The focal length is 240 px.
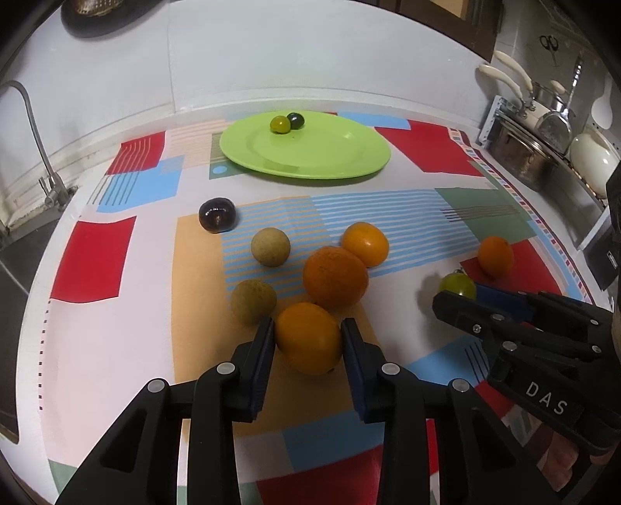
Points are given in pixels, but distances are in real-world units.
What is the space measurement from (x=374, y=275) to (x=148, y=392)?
158 mm

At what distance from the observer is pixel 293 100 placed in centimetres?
32.8

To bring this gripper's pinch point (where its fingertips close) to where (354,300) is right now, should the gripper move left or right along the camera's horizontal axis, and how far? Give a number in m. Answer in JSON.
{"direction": "right", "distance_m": 0.028}

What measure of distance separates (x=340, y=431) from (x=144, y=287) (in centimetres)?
16.3

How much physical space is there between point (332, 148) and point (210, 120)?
208 millimetres

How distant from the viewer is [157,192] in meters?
0.217

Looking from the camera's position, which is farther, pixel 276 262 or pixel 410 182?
pixel 410 182

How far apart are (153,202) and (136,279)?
99 mm

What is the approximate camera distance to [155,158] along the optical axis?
0.864ft

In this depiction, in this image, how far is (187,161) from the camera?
0.259 meters

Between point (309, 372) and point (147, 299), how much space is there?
0.124 meters

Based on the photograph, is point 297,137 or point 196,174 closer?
point 196,174

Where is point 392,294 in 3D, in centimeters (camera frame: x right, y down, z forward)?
(6.2, 2.2, 16.3)

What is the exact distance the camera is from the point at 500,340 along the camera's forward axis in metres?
0.073

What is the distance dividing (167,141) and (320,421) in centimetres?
39.3

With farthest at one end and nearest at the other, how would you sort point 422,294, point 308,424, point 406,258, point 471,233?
point 471,233
point 406,258
point 422,294
point 308,424

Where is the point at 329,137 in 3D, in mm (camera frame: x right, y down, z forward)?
(31, -182, 308)

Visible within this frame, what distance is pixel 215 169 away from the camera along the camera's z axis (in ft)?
0.805

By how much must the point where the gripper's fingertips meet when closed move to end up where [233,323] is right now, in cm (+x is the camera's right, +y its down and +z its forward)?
(-4.6, 0.3, 1.0)

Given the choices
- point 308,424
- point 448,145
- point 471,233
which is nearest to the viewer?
point 308,424

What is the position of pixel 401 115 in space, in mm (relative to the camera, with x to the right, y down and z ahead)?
(190, -300, 389)

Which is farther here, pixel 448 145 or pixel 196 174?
pixel 448 145

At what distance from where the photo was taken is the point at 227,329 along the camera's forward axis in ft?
0.452

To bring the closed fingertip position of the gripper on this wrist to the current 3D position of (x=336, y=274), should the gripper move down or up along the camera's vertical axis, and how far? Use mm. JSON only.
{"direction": "up", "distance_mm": 29}

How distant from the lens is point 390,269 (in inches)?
7.00

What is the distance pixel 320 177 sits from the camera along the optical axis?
21.6 cm

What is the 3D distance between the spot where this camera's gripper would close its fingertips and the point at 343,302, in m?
0.025
